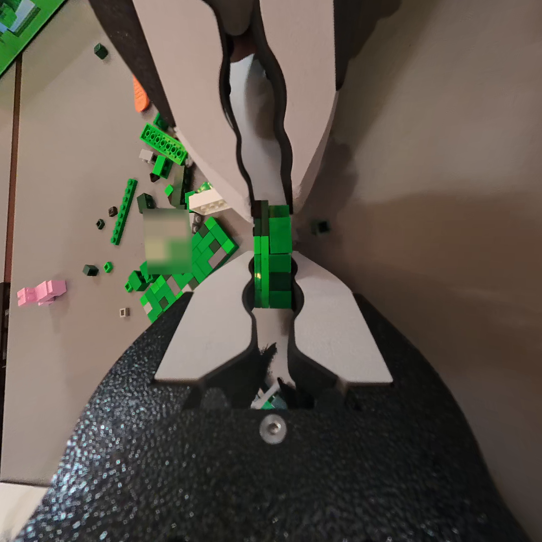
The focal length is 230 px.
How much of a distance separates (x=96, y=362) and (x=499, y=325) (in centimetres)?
30.1

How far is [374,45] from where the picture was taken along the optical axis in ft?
0.45

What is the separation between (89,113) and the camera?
0.26 meters

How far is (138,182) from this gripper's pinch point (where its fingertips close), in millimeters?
161

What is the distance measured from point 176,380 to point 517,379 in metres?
0.14

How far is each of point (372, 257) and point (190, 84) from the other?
116 millimetres

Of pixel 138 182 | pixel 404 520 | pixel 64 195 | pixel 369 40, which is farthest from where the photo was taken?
pixel 64 195

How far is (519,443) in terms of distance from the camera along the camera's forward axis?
0.322 ft

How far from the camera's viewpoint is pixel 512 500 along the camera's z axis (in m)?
0.10

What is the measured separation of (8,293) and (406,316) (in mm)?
468

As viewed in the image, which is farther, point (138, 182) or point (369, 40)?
point (138, 182)

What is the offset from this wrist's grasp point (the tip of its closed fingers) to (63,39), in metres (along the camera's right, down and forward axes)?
(-0.269, -0.290, 0.151)

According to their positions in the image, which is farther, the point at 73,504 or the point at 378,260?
the point at 378,260

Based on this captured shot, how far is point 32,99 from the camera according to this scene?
317mm

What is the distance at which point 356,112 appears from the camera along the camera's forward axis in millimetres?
138

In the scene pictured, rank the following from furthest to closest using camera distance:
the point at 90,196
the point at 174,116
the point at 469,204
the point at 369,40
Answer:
the point at 90,196 → the point at 369,40 → the point at 469,204 → the point at 174,116

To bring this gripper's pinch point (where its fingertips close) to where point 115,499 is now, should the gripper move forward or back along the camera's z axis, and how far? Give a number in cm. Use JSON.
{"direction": "back", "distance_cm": 10.4}

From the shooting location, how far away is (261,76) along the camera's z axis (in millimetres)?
168

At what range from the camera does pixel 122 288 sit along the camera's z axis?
0.694ft

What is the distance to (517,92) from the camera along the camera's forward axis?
108mm

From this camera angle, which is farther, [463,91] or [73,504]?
[463,91]

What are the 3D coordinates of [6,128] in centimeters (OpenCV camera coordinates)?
(-40.3, -21.7, 34.5)

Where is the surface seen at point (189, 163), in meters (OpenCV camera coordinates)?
(-0.065, -0.086, 0.182)

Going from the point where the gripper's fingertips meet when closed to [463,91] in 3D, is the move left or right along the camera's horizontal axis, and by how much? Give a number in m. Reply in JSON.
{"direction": "right", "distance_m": 0.099}

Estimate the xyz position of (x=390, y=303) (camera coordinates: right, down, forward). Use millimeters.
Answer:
(65, 17, 123)

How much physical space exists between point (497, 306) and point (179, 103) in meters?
0.16

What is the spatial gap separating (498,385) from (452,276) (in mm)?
52
